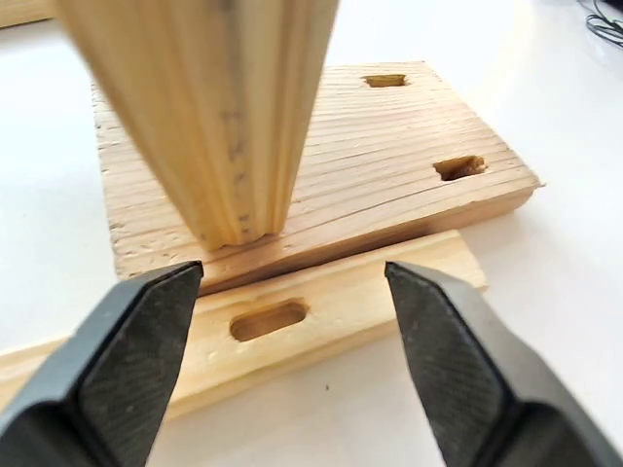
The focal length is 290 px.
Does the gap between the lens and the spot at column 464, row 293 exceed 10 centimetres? no
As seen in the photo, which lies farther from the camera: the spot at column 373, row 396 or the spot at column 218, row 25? the spot at column 373, row 396
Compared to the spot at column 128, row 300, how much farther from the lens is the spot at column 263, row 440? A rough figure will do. 4 centimetres
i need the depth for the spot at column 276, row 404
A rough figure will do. 11 centimetres
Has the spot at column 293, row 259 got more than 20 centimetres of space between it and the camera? no
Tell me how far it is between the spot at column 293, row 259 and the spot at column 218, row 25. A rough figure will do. 8 centimetres
